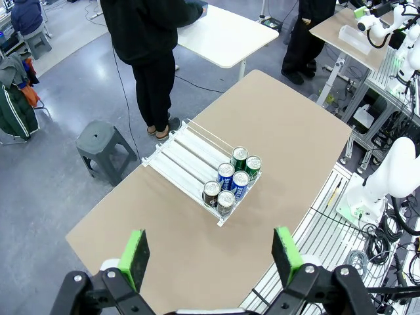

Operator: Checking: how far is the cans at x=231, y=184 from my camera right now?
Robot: It's about 77 centimetres away.
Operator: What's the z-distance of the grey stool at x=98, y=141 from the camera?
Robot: 148 centimetres or so.
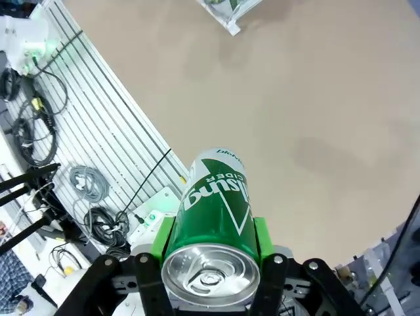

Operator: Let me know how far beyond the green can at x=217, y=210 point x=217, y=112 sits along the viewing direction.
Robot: 30 centimetres more distance.
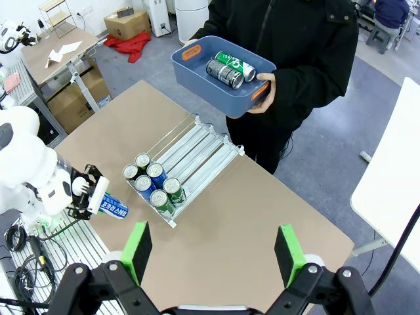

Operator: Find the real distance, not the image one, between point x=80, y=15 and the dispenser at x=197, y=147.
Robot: Just about 305 centimetres.
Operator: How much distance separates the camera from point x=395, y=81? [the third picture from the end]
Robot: That's 136 centimetres.
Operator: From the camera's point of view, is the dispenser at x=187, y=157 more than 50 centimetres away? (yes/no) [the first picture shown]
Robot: Yes
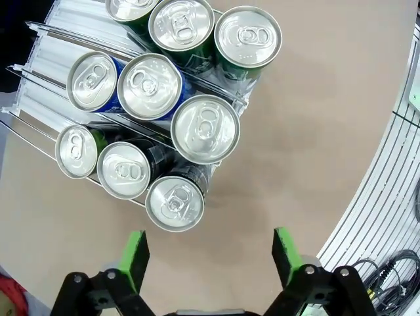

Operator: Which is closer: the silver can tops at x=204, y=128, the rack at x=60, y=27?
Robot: That would be the silver can tops.
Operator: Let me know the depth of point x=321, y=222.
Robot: I'd say 33 centimetres.
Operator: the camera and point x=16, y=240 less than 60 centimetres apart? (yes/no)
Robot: Yes
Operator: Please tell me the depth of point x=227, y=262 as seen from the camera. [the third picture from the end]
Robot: Point x=227, y=262 sits about 10 centimetres away.
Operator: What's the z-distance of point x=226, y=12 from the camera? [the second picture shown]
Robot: Roughly 33 centimetres.
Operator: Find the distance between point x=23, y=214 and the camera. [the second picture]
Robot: 76 centimetres or so.
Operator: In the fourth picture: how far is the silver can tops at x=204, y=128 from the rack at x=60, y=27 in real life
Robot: Around 33 centimetres.
